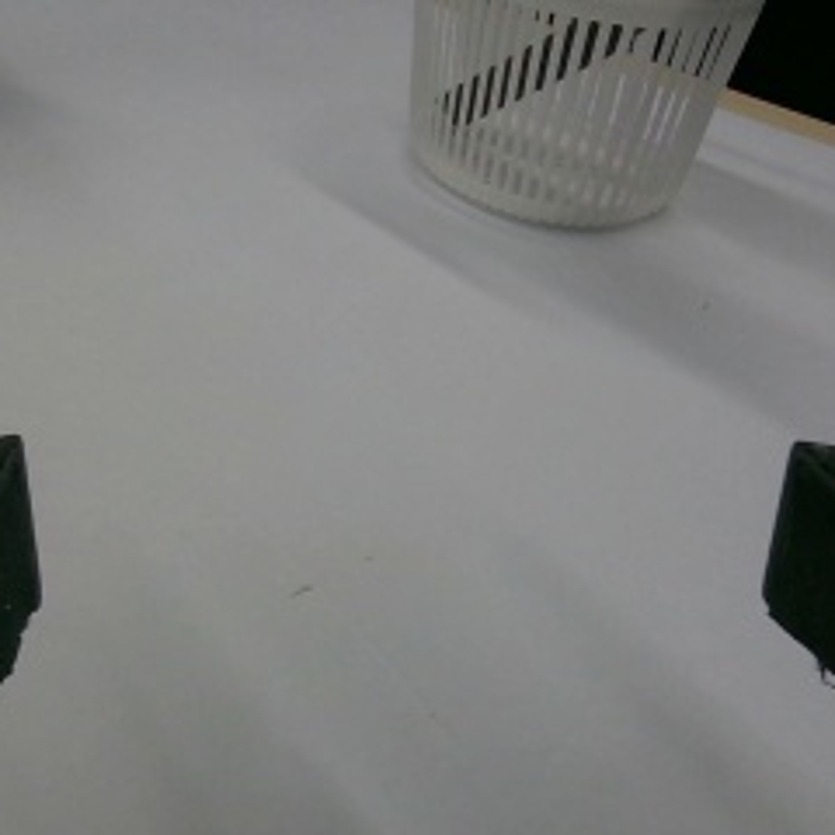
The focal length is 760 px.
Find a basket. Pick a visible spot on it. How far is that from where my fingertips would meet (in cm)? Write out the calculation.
Where the fingertips would meet: at (396, 460), depth ~ 11.2 cm
Basket: at (565, 106), depth ~ 27.5 cm
Ahead = object depth - fingertip depth = 27.5 - 11.2 = 16.3 cm
Right of the fingertips ~ 7.5 cm
Down from the fingertips ~ -12.0 cm
Straight-line distance = sqrt(ahead**2 + right**2 + down**2) = sqrt(16.3**2 + 7.5**2 + (-12.0)**2) = 21.6 cm
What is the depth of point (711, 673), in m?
0.169
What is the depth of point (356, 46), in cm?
47.7
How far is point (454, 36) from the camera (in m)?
0.295
